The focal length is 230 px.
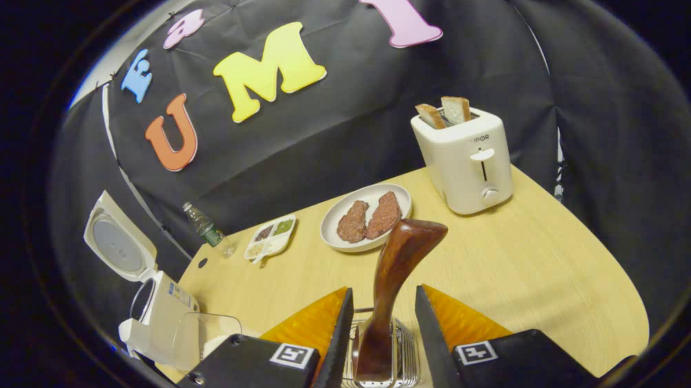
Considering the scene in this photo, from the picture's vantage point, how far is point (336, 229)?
44.8 cm

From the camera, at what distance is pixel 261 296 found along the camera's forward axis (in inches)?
14.85

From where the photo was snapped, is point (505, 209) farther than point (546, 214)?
Yes

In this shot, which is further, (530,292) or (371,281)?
(371,281)

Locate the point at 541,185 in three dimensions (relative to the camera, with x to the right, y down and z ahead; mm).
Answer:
(733, -50, 596)

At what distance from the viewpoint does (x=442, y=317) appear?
0.296ft

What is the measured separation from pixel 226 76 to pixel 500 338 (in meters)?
0.88

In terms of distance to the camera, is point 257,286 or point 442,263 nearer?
point 442,263

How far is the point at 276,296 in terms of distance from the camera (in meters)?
0.36

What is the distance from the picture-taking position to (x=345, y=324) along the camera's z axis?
0.319 feet

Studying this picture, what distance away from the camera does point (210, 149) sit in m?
0.70

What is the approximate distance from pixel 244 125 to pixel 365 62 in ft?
1.43

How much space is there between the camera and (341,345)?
0.08 meters

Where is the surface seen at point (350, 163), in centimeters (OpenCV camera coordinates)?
(1.3, -10.6, 67.8)

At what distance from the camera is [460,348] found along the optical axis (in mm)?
55

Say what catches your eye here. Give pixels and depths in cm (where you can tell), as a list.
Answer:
- spoon (392,281): 11.5 cm
- holder (406,357)
- plate (367,216): 44.9 cm

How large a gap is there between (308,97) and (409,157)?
369 millimetres

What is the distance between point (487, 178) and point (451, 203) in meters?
0.08
